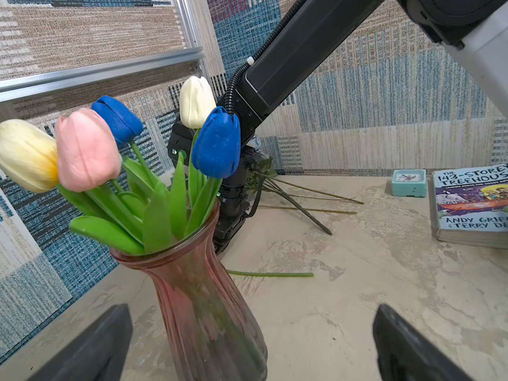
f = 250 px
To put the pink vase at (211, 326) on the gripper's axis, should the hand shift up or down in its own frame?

Go down.

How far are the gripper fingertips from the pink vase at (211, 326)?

17.0 cm away.

